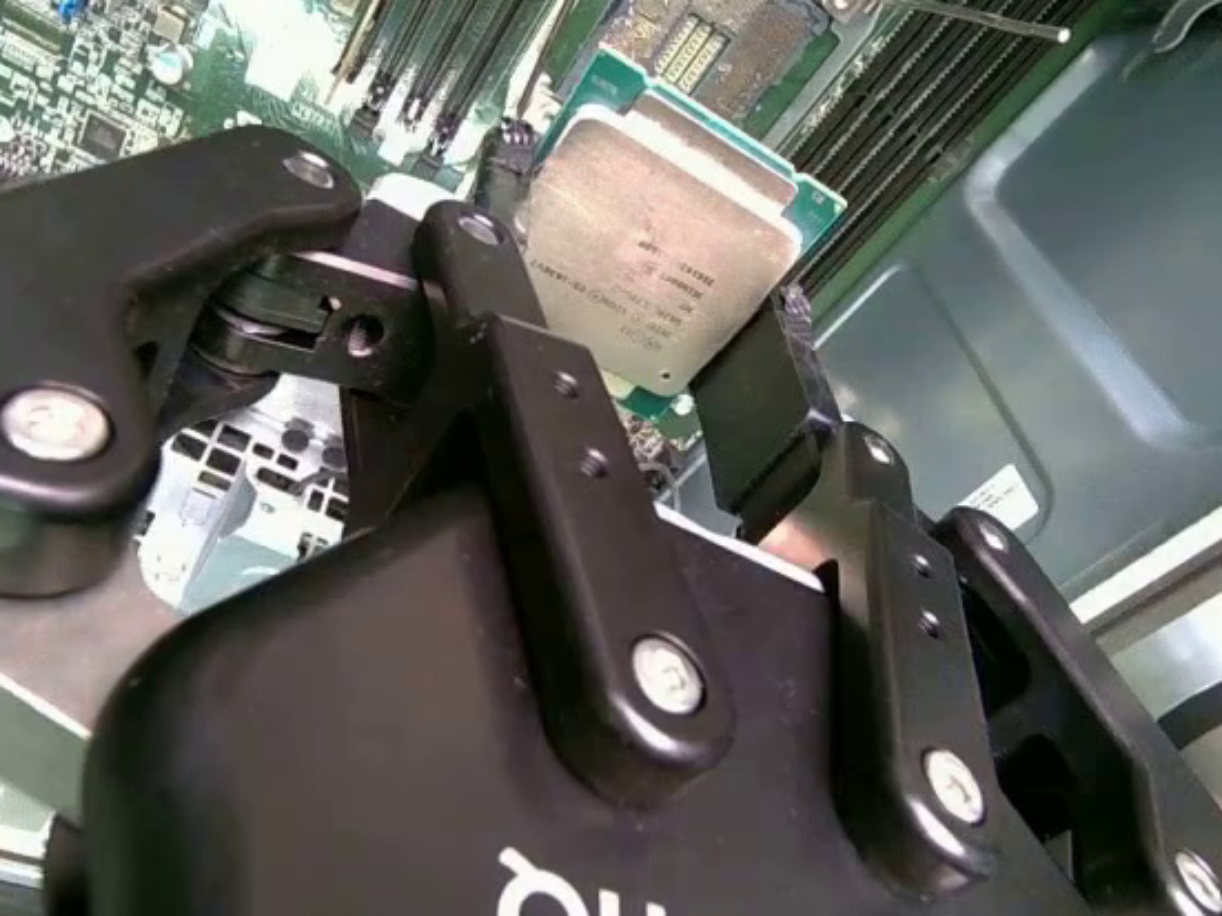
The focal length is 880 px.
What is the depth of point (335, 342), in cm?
10.9
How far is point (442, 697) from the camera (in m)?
0.065
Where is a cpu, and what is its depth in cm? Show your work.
Location: (657, 238)
Edges: (540, 162), (757, 305)
Size in pixels = sqrt((757 - 540)^2 + (305 - 162)^2) = 260 px
Actual size ≈ 4.4 cm
Depth = focal length * actual size / size in pixels = 880 * 4.4 / 260 = 14.9 cm
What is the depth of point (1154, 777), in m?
0.096
